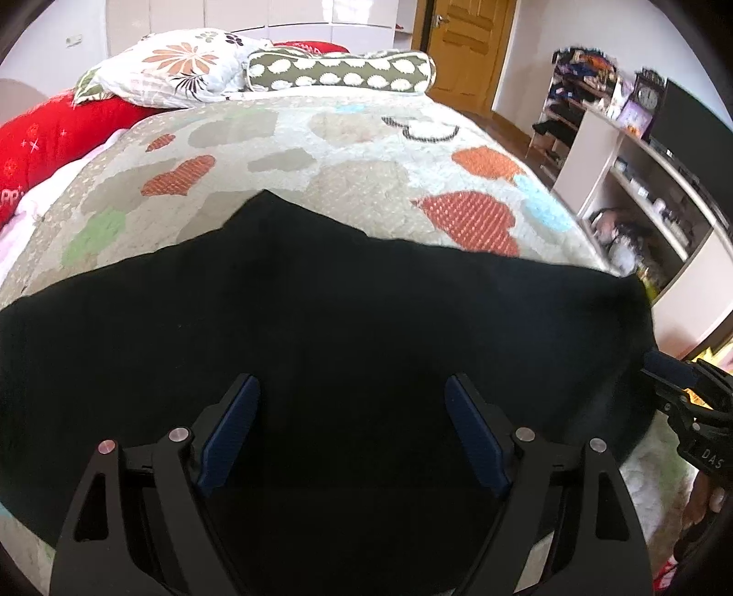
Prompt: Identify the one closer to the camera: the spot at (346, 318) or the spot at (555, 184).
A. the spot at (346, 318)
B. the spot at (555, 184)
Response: A

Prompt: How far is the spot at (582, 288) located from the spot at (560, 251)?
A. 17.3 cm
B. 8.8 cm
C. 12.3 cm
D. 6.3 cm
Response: D

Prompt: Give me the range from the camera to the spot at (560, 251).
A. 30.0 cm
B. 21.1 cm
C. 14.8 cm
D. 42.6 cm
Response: B

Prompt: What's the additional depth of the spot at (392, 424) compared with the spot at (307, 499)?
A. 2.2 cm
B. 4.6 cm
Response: A

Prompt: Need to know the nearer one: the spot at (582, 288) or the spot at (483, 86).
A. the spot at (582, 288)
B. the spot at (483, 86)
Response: A

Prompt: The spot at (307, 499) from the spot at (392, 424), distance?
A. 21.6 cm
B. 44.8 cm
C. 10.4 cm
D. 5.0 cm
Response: D

